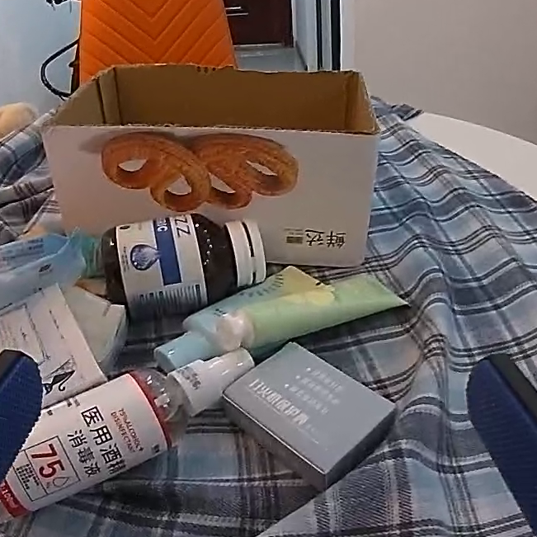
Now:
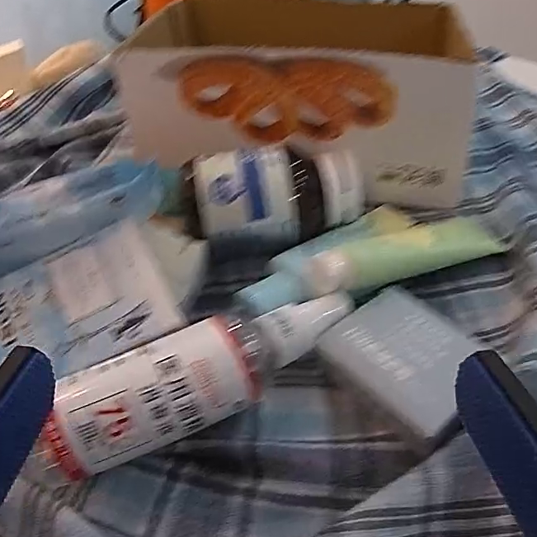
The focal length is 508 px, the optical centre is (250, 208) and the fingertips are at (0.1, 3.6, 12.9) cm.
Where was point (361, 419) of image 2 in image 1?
[266, 460]
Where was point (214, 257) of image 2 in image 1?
[133, 319]
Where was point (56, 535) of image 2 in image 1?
out of view
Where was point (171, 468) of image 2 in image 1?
[99, 505]
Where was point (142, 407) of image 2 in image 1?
[71, 451]
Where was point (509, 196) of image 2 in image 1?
[411, 252]
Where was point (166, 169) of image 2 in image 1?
[90, 236]
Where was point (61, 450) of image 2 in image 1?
[2, 489]
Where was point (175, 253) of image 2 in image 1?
[98, 315]
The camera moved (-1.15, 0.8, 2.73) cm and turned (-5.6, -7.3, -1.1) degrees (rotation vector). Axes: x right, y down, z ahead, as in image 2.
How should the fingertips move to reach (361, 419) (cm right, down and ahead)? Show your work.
In image 1: (266, 460)
Lens distortion: too large to triangulate
Depth by eye ≈ 18.2 cm
Right of the camera ≈ 4.3 cm
Down from the camera ≈ 8.2 cm
Offset = (right, down, depth) − fingertips = (4.3, 8.2, 18.2) − (0.1, 3.6, 12.9) = (4.2, 4.6, 5.3) cm
If I closed now, would that point be between the fingertips? no
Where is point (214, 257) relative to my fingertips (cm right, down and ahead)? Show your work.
In image 1: (133, 319)
Lens distortion: too large to triangulate
Depth by eye ≈ 25.6 cm
Right of the camera = (x − centre x) × depth ÷ focal length = (214 − 250) × 25.6 ÷ 508 = -1.8 cm
Down from the camera = (y − centre y) × depth ÷ focal length = (257 − 208) × 25.6 ÷ 508 = 2.5 cm
Offset = (right, down, depth) − fingertips = (-1.8, 2.5, 25.6) − (0.1, 3.6, 12.9) = (-1.9, -1.1, 12.7) cm
If I closed now, would that point be between the fingertips? no
